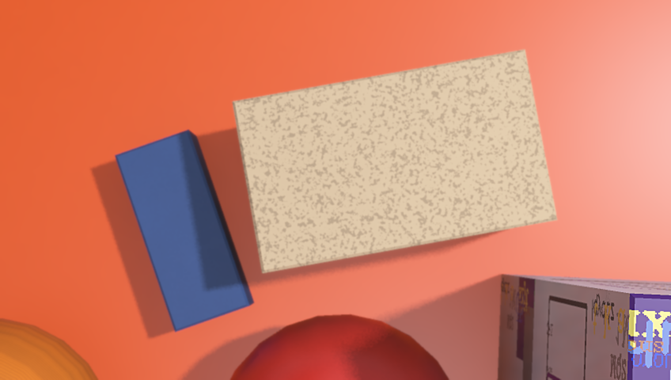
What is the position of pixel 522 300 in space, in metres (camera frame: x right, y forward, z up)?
(0.056, 0.321, -0.033)

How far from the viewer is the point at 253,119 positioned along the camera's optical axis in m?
0.308

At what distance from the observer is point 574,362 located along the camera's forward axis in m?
0.249

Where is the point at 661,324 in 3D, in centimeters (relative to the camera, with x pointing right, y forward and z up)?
(6.2, 20.4, -2.6)

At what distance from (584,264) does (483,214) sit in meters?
0.075

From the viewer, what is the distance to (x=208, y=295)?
343 mm

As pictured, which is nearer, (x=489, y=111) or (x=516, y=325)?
(x=489, y=111)

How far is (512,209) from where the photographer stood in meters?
0.307

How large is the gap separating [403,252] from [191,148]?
80 millimetres

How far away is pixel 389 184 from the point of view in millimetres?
307

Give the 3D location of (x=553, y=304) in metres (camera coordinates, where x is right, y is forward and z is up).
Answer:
(0.056, 0.276, -0.029)

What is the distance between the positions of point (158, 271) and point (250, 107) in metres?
0.069

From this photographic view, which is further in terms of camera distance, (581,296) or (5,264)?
(5,264)

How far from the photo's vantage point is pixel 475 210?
12.09 inches

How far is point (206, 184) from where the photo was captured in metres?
0.346

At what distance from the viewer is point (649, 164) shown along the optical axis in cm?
36.7

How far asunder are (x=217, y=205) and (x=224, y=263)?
0.073 feet

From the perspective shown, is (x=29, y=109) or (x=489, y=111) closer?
(x=489, y=111)

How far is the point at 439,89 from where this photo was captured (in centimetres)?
30.9

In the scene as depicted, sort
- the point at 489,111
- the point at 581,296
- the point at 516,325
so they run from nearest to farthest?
the point at 581,296, the point at 489,111, the point at 516,325

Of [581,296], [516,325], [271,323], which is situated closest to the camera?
[581,296]

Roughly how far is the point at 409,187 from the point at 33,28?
15.0 centimetres
